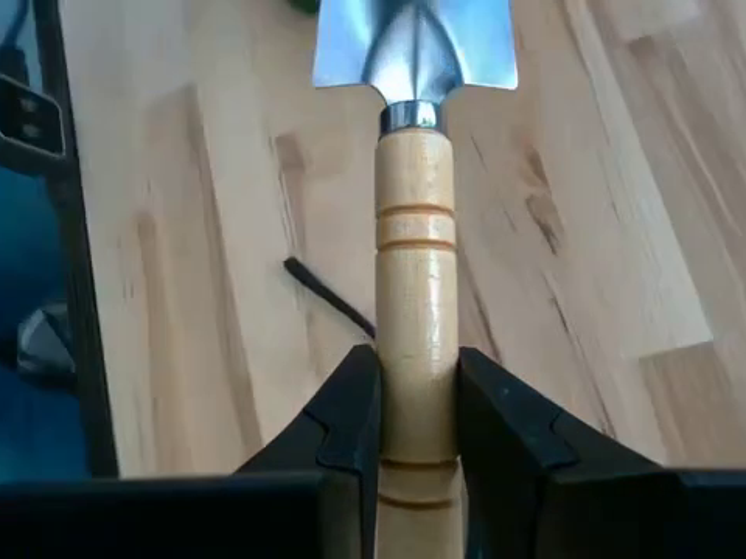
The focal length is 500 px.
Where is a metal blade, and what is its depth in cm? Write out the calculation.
Position in the image: (411, 45)
Opposite edges: (316, 53), (513, 53)
Size in pixels = 513 - 316 = 197 px
Real size ≈ 4.6 cm
Distance from the camera = focal length · real size / size in pixels = 500 · 4.6 / 197 = 11.7 cm
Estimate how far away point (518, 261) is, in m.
0.247
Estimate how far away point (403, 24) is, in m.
0.113
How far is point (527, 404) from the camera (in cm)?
7.6
